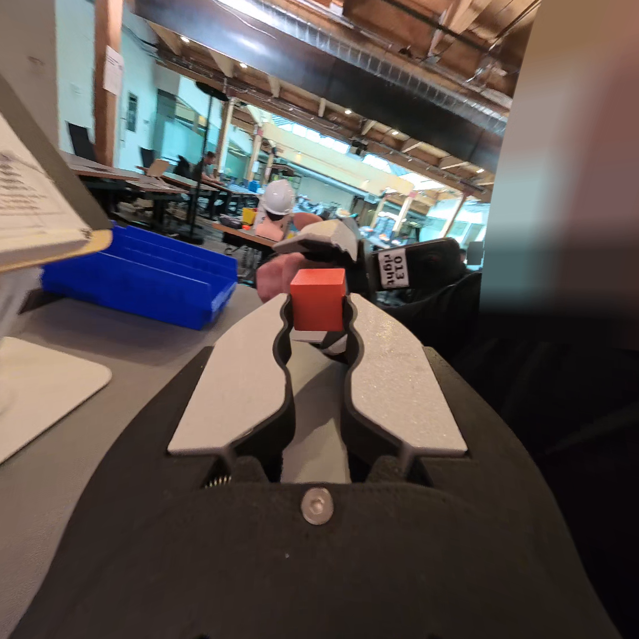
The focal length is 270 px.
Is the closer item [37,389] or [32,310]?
[37,389]

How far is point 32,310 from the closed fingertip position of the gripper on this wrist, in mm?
513

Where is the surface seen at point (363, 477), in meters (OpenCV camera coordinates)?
(0.055, 0.198, 0.337)

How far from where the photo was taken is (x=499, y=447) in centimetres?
6.2

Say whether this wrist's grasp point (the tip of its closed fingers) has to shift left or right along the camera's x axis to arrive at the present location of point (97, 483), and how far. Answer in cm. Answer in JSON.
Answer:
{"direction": "left", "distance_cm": 4.6}

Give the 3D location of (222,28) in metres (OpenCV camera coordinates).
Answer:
(-1.189, -3.559, 3.275)

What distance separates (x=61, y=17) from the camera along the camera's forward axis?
4.383 meters

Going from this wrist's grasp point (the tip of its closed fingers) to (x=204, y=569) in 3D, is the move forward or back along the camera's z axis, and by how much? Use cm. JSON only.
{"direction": "back", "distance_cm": 10.1}

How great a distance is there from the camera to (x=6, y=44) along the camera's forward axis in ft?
14.339

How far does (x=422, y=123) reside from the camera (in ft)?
12.201

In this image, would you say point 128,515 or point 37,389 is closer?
point 128,515

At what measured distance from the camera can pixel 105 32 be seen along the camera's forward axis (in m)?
3.061

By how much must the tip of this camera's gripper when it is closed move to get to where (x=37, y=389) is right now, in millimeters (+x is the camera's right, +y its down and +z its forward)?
(-311, 88, 153)

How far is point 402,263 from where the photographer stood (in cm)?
27.2

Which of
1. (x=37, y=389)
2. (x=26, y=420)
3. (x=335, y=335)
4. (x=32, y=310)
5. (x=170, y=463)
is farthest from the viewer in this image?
(x=32, y=310)

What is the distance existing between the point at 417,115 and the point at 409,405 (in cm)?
473.7

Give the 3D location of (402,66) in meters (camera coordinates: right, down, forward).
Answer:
(0.945, -2.879, 3.050)

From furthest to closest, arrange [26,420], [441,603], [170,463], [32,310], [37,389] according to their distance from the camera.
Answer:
[32,310], [37,389], [26,420], [170,463], [441,603]

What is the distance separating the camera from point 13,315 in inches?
11.37

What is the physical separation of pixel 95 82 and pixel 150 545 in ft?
16.620

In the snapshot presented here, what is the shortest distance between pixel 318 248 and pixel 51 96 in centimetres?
754.2

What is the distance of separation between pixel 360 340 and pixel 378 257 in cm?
20.9

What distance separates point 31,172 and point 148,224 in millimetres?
4393

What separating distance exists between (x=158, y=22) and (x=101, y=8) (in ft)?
1.851

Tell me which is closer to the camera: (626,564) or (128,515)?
(128,515)

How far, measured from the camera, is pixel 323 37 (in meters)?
2.932

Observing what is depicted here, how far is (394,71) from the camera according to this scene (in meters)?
3.088
